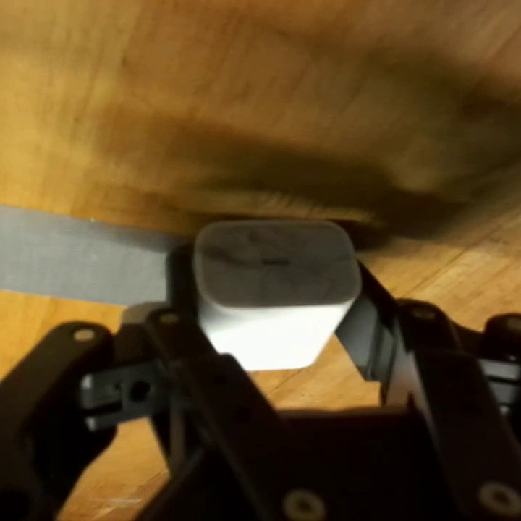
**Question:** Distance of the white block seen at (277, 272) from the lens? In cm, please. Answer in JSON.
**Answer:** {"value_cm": 14.1}

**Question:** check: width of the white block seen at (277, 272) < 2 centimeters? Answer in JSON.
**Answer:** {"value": false}

